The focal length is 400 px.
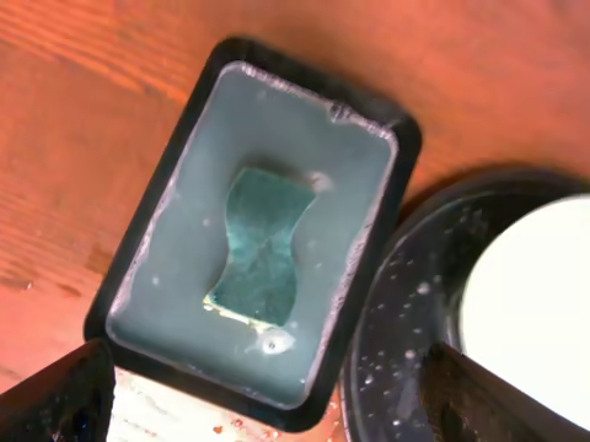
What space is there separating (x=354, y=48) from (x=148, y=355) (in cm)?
33.2

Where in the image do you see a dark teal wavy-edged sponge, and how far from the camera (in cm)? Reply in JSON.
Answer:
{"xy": [264, 246], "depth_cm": 31.5}

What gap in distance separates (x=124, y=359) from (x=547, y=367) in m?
0.368

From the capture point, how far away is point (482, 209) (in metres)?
0.380

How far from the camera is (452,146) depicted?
392 mm

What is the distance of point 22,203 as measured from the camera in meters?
0.310

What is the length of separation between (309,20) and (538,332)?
0.360m

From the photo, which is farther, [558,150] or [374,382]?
[558,150]

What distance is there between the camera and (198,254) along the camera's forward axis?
0.327 m

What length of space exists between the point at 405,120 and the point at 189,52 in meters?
0.204

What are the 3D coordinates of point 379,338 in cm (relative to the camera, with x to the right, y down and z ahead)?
(7.2, 10.1, 34.8)

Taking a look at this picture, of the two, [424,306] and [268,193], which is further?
[424,306]

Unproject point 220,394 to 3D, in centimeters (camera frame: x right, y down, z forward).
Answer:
(-5.8, 13.6, 30.8)

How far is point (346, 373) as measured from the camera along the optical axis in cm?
33.5

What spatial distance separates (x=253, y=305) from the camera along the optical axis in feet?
1.006

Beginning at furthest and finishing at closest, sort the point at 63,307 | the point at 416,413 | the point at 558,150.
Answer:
the point at 558,150, the point at 416,413, the point at 63,307

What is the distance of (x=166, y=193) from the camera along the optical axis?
12.87 inches

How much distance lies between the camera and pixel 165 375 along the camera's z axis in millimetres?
301
